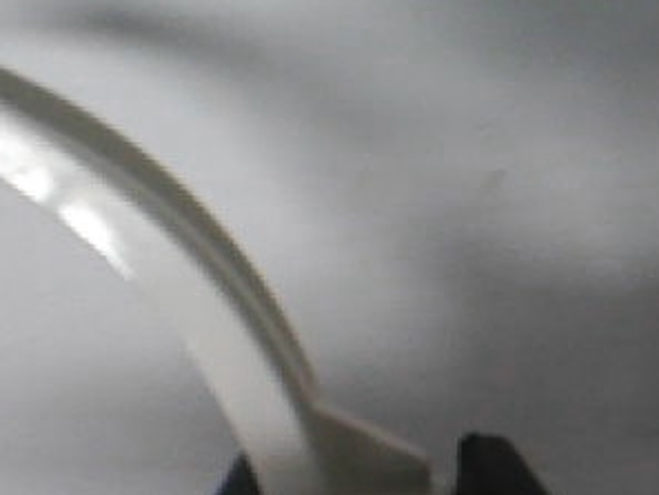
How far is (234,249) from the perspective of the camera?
0.108 m

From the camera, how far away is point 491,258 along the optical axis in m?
0.165

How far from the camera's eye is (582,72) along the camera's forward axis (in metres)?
0.157

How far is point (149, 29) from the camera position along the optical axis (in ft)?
0.521

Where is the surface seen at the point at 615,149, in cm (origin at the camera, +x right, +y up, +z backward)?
(4.2, 1.4, -16.0)

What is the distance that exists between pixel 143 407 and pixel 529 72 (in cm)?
7.9

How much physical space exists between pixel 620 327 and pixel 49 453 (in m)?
0.092

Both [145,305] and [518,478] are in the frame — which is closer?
[518,478]

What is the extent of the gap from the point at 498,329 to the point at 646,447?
0.100 feet

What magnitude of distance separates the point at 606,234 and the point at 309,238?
0.147ft

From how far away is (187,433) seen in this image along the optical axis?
0.570 feet

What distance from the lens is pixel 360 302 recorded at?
16.7 cm

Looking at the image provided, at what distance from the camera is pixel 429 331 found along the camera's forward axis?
168mm

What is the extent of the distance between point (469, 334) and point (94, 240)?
0.081 m

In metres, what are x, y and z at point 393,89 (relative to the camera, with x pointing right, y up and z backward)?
(0.009, 0.023, -0.159)

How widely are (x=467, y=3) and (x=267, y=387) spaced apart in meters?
0.078

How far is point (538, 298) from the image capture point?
166mm

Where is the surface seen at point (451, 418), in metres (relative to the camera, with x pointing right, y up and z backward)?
(0.019, -0.027, -0.171)

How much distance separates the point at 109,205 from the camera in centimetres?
9.9

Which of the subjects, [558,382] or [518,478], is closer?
[518,478]
